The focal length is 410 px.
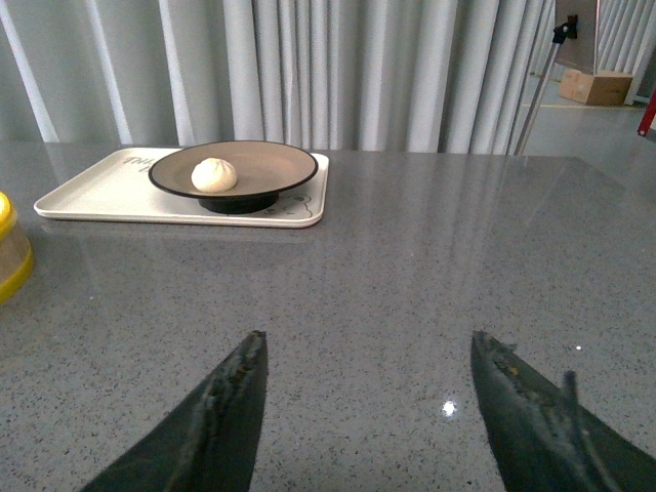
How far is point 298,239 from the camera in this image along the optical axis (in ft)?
1.606

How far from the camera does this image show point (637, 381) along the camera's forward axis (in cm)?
30.8

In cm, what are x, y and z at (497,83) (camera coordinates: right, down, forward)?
(30.4, -30.1, 72.7)

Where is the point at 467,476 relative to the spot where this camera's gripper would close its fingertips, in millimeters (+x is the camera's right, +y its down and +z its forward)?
(76, 112, 142)

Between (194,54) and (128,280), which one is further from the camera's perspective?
(194,54)

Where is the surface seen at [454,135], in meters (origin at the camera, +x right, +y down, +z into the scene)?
(0.248, -0.226, 0.798)

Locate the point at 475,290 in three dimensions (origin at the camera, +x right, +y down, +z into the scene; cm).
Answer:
(14.7, 4.0, 40.7)

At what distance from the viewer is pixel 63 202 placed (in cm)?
56.1

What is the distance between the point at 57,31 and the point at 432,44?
2.213 feet

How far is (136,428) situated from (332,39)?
662 millimetres

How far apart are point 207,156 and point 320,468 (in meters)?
0.510

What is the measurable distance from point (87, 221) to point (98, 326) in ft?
0.752

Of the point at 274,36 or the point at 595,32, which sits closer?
the point at 274,36

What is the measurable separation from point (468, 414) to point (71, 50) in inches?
35.30

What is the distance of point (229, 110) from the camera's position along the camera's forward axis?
0.800 m

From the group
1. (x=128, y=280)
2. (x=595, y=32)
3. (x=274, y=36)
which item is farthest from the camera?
(x=595, y=32)

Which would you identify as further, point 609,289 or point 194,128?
point 194,128

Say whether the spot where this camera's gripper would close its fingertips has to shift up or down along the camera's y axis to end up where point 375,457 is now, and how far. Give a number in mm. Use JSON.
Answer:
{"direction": "down", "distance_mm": 106}

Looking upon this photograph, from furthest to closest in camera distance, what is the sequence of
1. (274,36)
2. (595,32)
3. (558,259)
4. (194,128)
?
(595,32) → (194,128) → (274,36) → (558,259)

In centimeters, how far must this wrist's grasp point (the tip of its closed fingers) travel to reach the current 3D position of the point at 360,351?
23.9

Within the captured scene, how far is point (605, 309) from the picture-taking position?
1.261 feet

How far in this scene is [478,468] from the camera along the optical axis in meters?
0.247

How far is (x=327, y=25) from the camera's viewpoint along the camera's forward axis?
68.9 cm

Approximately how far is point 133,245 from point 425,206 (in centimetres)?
38.6

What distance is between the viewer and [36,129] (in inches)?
32.71

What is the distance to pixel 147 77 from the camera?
769 millimetres

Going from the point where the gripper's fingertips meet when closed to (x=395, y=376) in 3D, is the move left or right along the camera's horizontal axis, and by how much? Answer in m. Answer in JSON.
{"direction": "right", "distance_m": 0.043}
